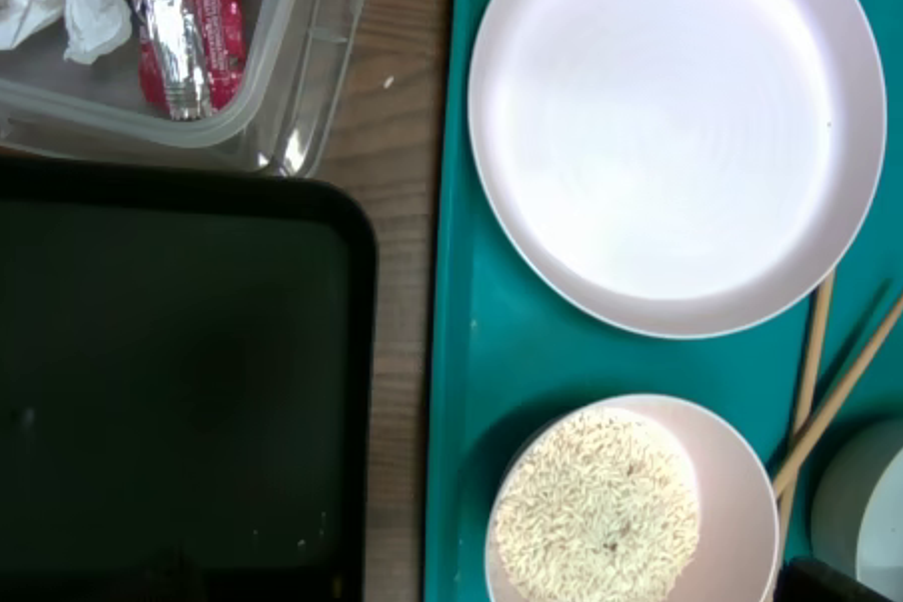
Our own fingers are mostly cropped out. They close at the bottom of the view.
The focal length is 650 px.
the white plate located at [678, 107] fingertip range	25.0 centimetres.
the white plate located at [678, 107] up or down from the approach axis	Up.
